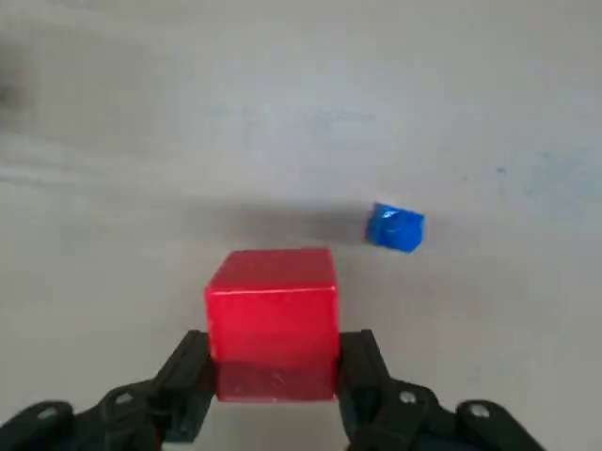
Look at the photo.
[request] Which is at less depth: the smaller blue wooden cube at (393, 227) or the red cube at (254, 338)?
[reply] The red cube
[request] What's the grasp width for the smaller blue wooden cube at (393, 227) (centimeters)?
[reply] 3.1 cm
